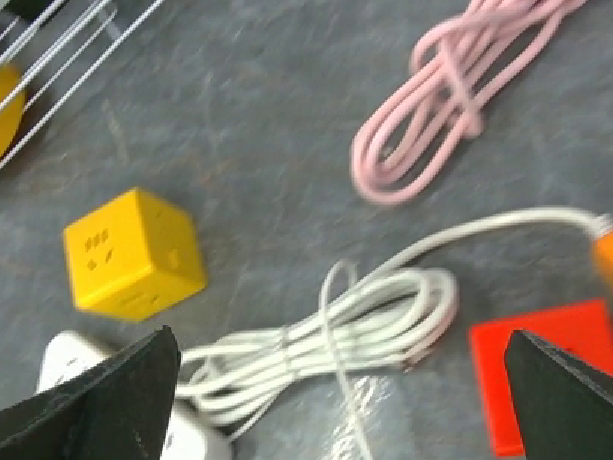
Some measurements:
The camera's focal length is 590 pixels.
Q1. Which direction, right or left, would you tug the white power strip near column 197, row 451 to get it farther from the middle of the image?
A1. left

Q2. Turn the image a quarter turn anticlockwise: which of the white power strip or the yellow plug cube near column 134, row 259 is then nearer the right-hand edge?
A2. the white power strip

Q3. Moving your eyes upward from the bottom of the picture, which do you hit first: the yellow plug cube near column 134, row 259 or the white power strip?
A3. the white power strip

